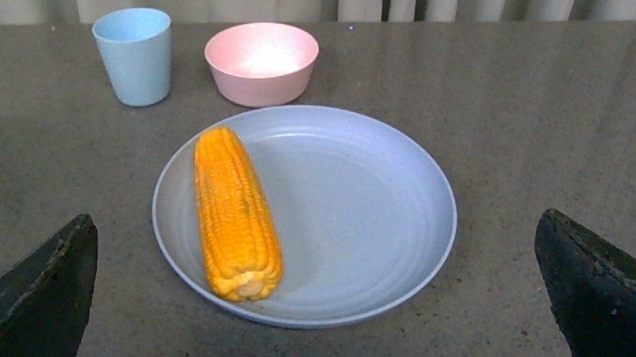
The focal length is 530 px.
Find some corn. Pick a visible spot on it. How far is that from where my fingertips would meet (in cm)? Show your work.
Where the fingertips would meet: pixel (312, 226), depth ≈ 10.0 cm
Corn: pixel (242, 253), depth ≈ 33.2 cm
Ahead = object depth - fingertip depth = 33.2 - 10.0 = 23.2 cm
Right of the fingertips ≈ -2.6 cm
Down from the fingertips ≈ 6.9 cm
Distance = √(ahead² + right² + down²) = √(23.2² + (-2.6)² + 6.9²) = 24.3 cm
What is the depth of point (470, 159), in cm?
47.6
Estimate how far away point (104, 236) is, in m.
0.401
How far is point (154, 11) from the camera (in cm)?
55.1
